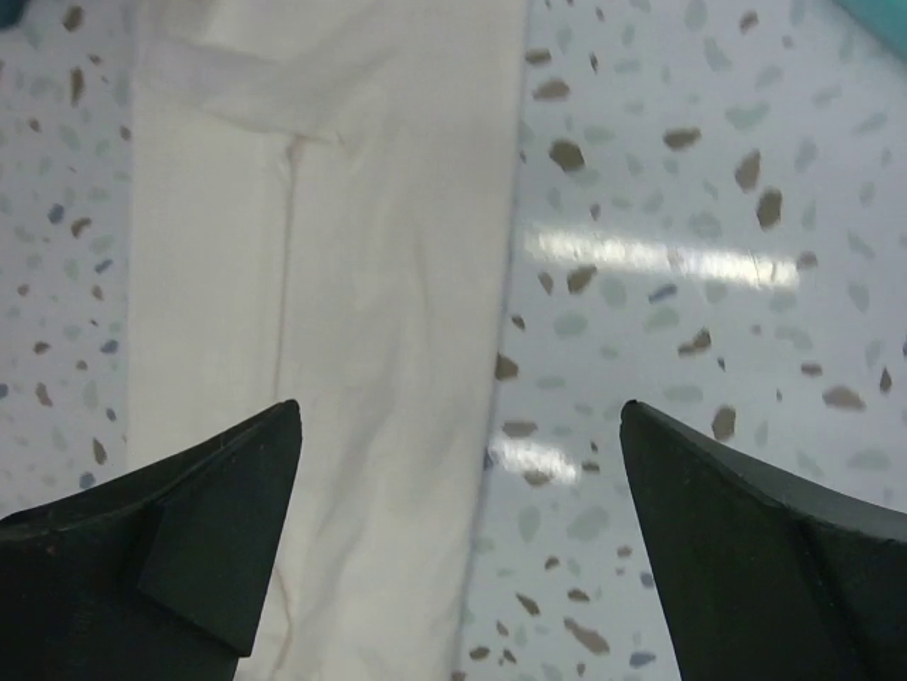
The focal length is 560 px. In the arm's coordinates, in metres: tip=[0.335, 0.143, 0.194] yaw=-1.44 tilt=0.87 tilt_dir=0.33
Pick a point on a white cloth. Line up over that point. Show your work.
White cloth: at (326, 142)
Spot straight below the gripper: (535, 369)
Offset right in the image ~ -0.131 m
Offset up in the image ~ 0.140 m
Image right, in the arm's axes = (cos(yaw), sin(yaw)) = (cos(-1.44), sin(-1.44)) = (0.130, -0.991)
Image up, in the arm's axes = (-sin(yaw), cos(yaw)) = (0.991, 0.130)
Move = offset right * image right + offset up * image up = -0.131 * (0.130, -0.991) + 0.140 * (0.991, 0.130) = (0.122, 0.148) m
New position = tip + move = (0.335, 0.143) + (0.122, 0.148) = (0.457, 0.291) m
Distance to move = sqrt(0.122**2 + 0.148**2) = 0.192 m
Lined up already (within 0.02 m)? 0.192 >= 0.02, so no
